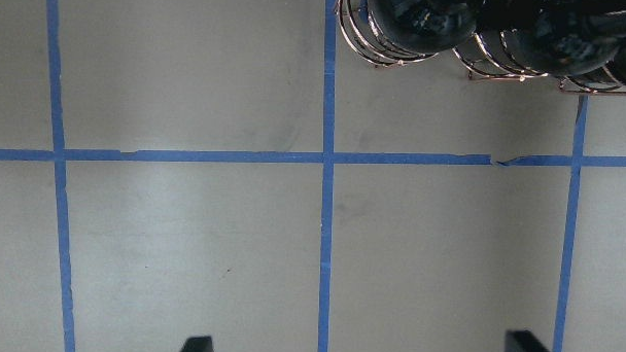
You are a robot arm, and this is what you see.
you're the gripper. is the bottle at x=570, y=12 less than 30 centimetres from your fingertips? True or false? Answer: True
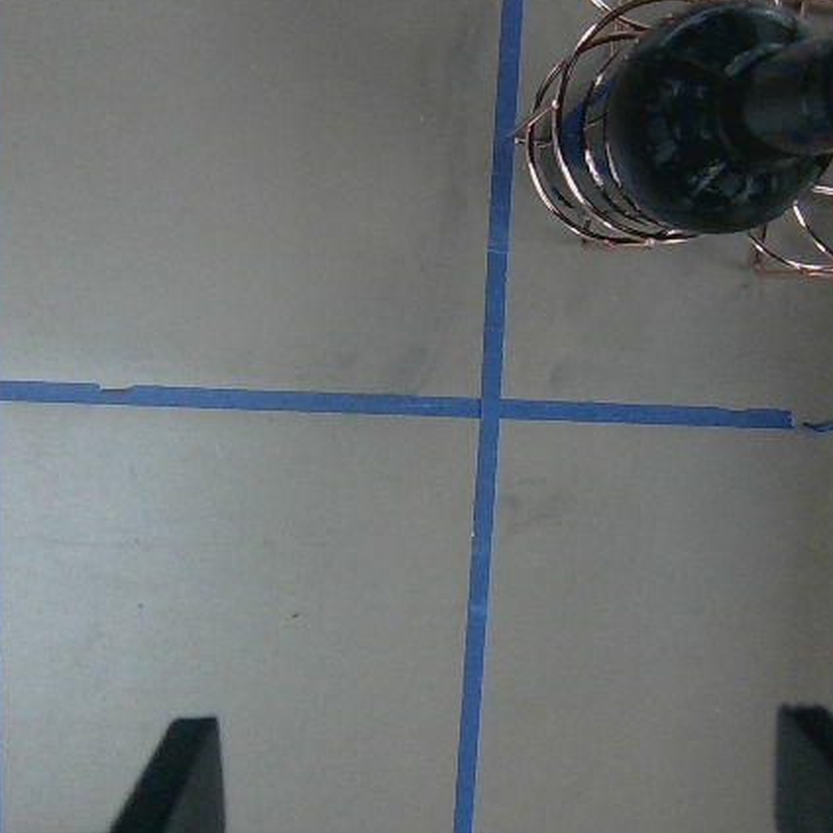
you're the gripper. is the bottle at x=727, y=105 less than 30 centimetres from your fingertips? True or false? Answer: True
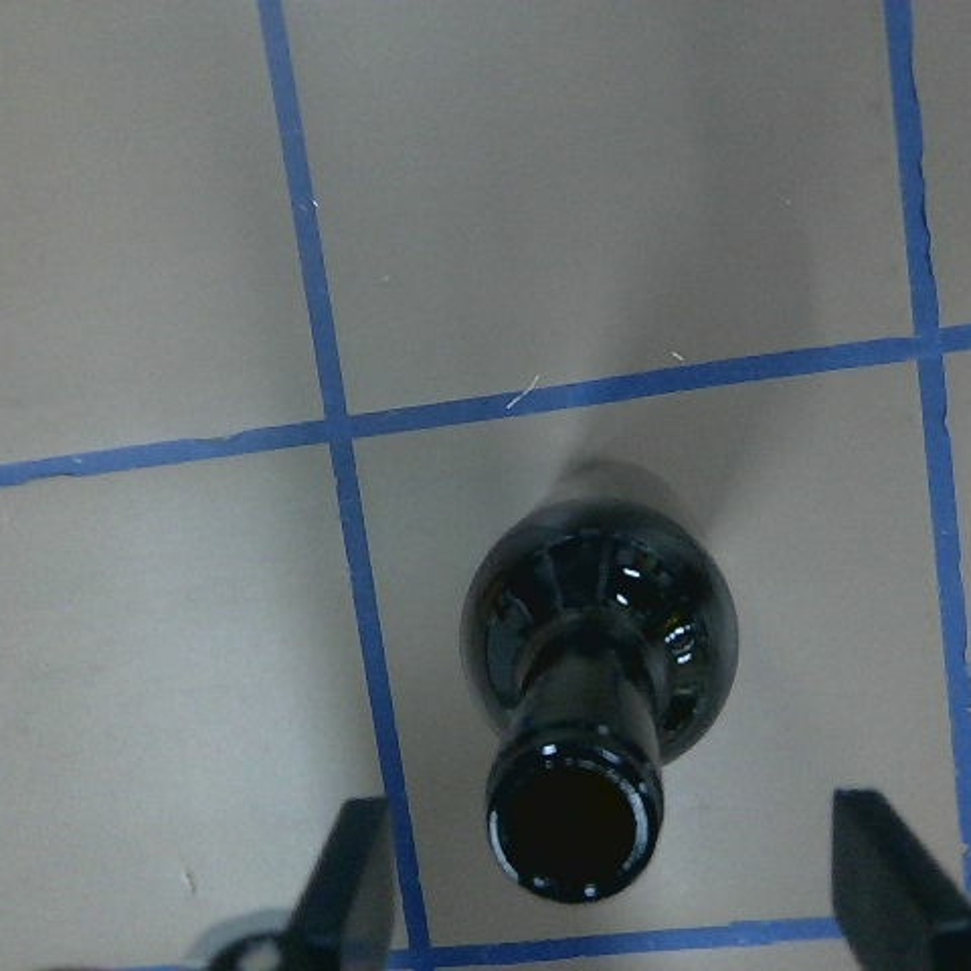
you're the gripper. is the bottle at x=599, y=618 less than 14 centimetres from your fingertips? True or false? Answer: True
